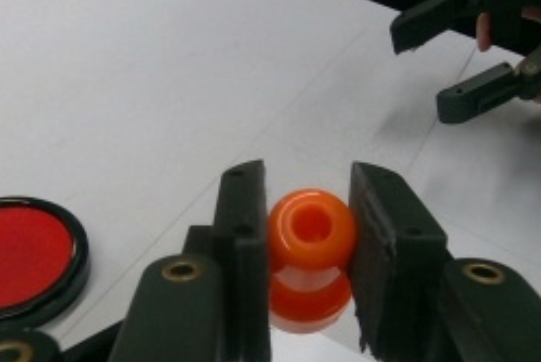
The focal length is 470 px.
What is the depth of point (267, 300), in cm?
8.5
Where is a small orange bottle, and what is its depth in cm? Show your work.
Location: (310, 220)
Opposite edges: (312, 189), (312, 330)
Size in pixels = 330 - 189 = 141 px
Real size ≈ 3.3 cm
Depth = focal length * real size / size in pixels = 470 * 3.3 / 141 = 11.0 cm
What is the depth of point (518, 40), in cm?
31.1
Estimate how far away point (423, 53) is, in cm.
40.0
